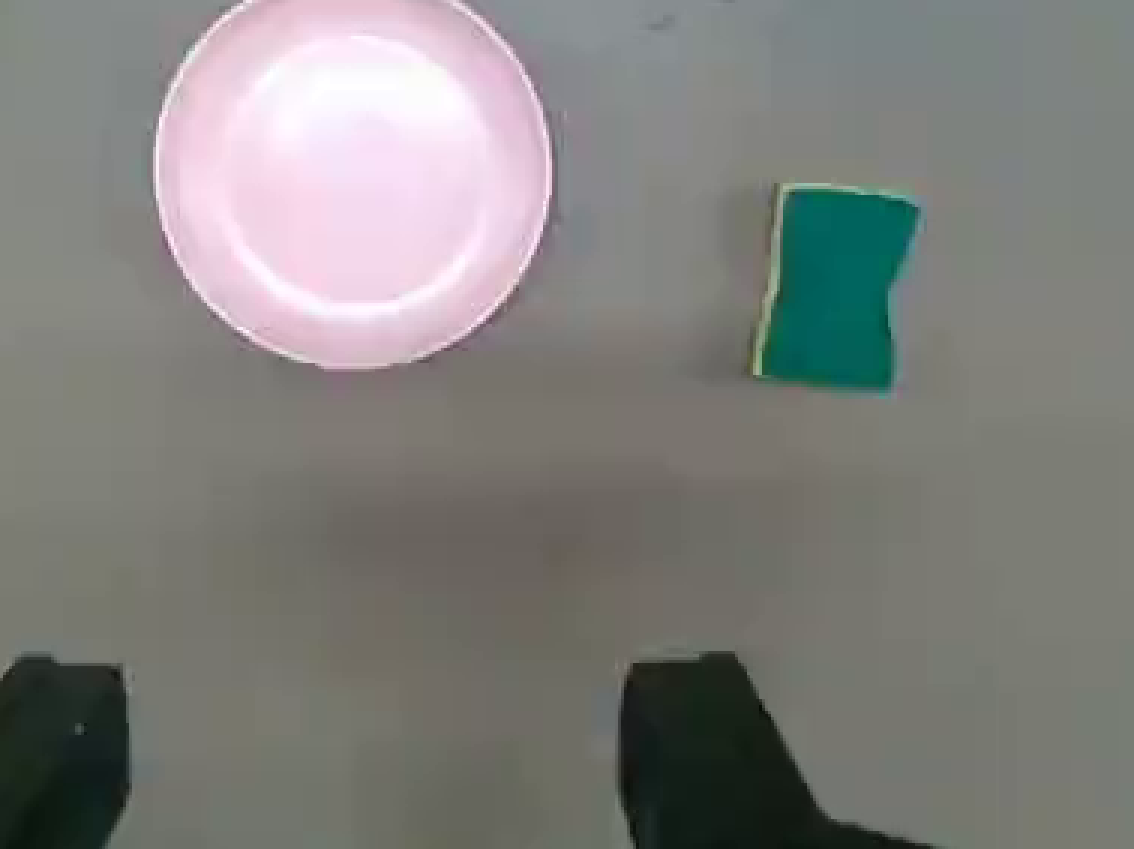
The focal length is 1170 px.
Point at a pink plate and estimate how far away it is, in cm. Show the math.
Position in the image: (349, 145)
Edge pixels: (154, 169), (550, 169)
Apparent size = 550 - 154 = 396 px
Real size ≈ 19.8 cm
Distance from the camera = focal length * real size / apparent size = 1170 * 19.8 / 396 = 58.5 cm
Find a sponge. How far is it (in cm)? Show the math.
Position in the image: (838, 241)
Edge pixels: (821, 386), (847, 187)
Apparent size = sqrt((847 - 821)^2 + (386 - 187)^2) = 201 px
Real size ≈ 10.3 cm
Distance from the camera = focal length * real size / apparent size = 1170 * 10.3 / 201 = 60.0 cm
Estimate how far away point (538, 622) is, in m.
0.640
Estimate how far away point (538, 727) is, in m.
0.649
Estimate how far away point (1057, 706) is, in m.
0.647
